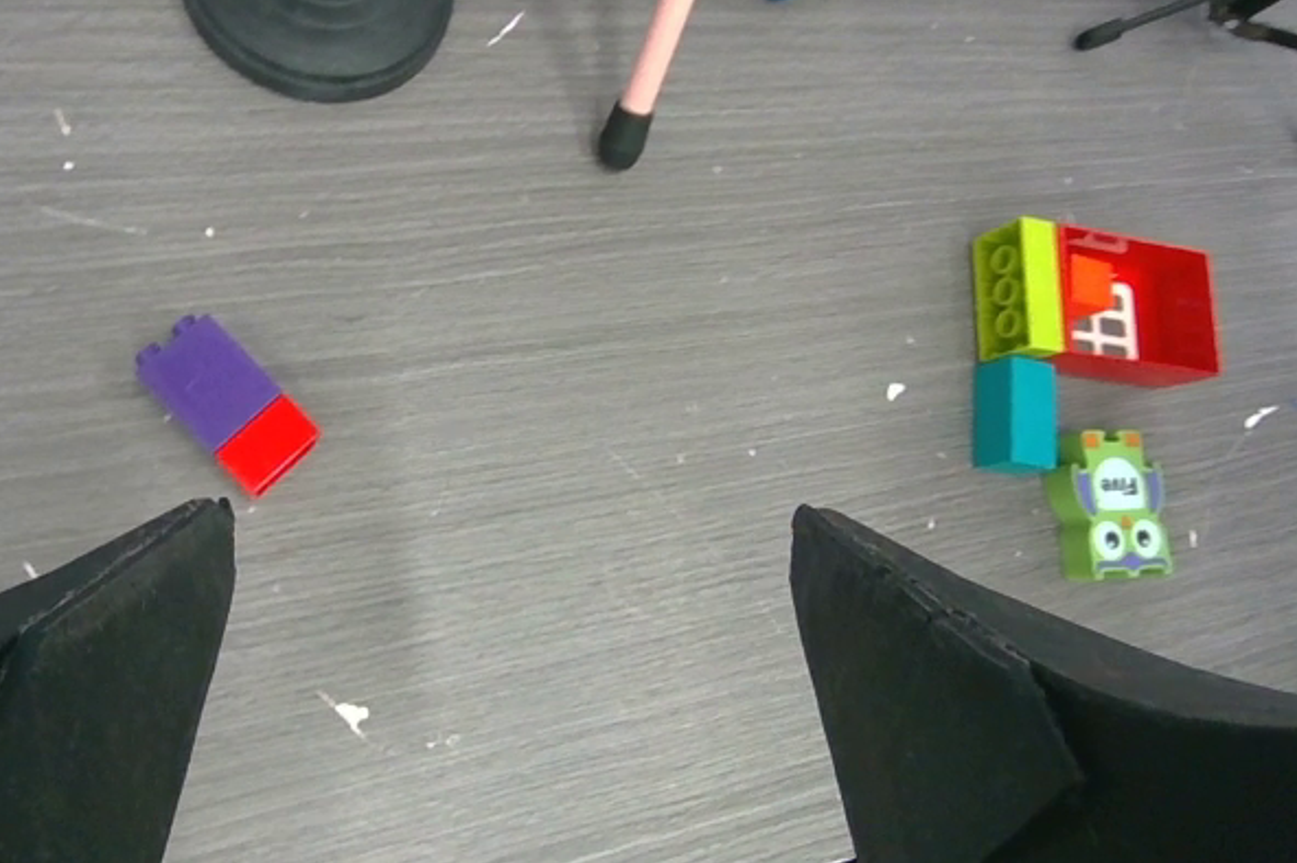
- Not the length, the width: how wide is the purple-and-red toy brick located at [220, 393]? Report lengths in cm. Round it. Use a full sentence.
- Measured across, the purple-and-red toy brick located at [220, 393] comes to 3 centimetres.
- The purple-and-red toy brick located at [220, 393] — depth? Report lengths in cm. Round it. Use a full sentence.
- The depth of the purple-and-red toy brick located at [220, 393] is 32 centimetres.
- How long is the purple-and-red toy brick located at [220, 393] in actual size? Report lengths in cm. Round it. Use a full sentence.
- Measured end to end, the purple-and-red toy brick located at [220, 393] is approximately 6 centimetres.
